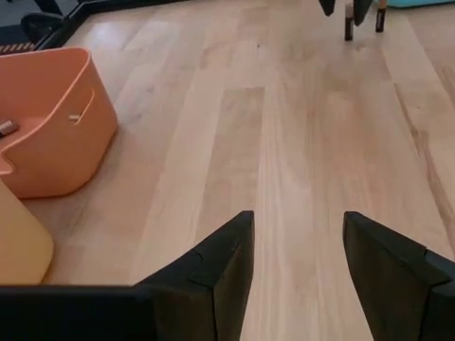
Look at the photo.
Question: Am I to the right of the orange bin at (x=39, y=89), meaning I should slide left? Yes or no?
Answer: Yes

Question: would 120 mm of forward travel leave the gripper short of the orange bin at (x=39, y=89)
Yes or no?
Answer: Yes

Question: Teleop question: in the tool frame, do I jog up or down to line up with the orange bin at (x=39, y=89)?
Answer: Up

